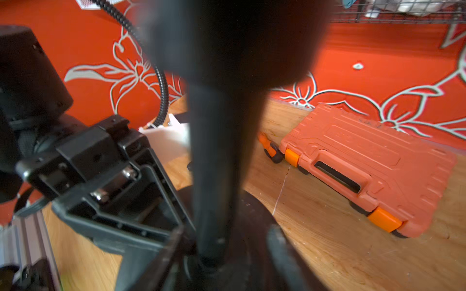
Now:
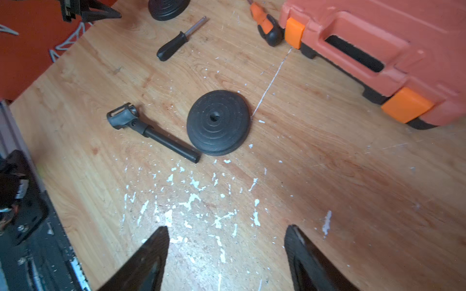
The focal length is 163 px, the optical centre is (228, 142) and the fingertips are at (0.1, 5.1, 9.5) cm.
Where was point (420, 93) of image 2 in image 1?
[390, 213]
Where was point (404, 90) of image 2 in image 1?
[379, 209]
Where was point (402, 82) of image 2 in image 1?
[376, 204]
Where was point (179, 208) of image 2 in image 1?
out of view
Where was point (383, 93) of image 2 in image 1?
[365, 209]
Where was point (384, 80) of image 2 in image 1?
[363, 201]
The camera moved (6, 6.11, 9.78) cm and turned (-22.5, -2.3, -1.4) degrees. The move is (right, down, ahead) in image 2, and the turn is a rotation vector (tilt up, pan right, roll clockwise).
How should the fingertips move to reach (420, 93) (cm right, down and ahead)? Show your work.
Same point in image 1: (390, 213)
Lens distortion: small, but non-square pixels can throw off triangulation
Depth ≈ 19.1 cm
Right of the camera ≈ 22.6 cm
Down from the camera ≈ -5.2 cm
From the fingertips = (right, down, depth) - fingertips = (22.6, -5.2, 19.1) - (0.1, 5.1, 9.5) = (22.5, -10.3, 9.6) cm
Between the fingers? no
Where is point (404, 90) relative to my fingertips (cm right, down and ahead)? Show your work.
Same point in image 1: (379, 209)
Lens distortion: small, but non-square pixels can throw off triangulation
Depth ≈ 19.9 cm
Right of the camera ≈ 21.6 cm
Down from the camera ≈ -5.9 cm
From the fingertips = (right, down, depth) - fingertips = (21.6, -5.9, 19.9) - (0.1, 5.1, 9.5) = (21.5, -11.0, 10.4) cm
Between the fingers? no
